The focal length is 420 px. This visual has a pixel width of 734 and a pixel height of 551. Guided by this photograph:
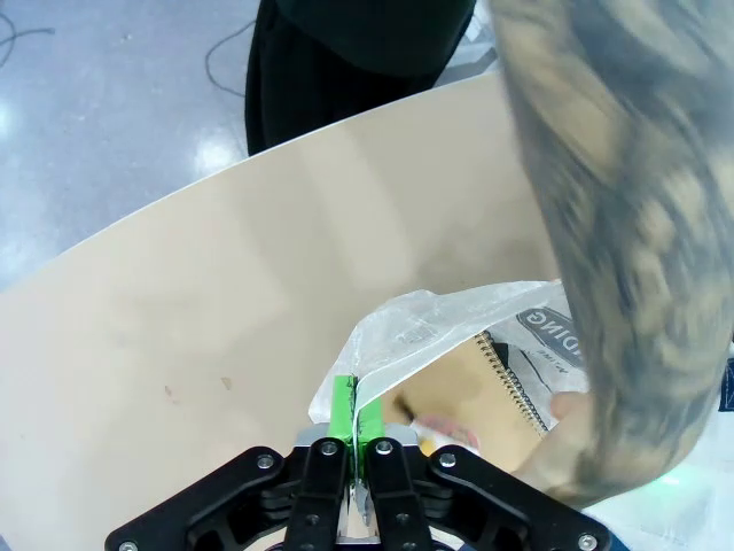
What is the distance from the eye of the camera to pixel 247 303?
37.0 cm

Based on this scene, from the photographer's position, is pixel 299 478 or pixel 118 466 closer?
pixel 299 478

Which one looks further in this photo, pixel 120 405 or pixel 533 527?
pixel 120 405

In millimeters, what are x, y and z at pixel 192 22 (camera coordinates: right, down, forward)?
(-379, -598, 765)

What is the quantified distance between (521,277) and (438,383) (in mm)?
158

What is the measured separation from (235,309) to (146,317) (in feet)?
0.28

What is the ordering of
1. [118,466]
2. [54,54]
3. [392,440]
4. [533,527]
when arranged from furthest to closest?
[54,54], [118,466], [392,440], [533,527]

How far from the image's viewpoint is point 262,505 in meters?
0.09

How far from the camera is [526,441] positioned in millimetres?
414

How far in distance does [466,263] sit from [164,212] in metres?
0.30

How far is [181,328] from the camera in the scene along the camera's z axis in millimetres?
358

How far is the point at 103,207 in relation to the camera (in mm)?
704

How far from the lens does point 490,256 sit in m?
0.42

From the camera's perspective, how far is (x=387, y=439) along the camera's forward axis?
0.362ft

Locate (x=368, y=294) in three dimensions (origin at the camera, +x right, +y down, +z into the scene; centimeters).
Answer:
(1.0, 0.9, 39.2)

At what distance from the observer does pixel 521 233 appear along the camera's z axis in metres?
0.43

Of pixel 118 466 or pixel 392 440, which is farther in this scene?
pixel 118 466

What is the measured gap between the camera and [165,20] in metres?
0.74

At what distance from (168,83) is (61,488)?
779mm

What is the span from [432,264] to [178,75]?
0.72 m

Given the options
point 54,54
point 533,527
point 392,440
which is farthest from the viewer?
point 54,54

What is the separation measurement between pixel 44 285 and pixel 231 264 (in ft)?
0.65

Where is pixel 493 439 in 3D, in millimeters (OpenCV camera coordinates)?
(141, 161, 399)
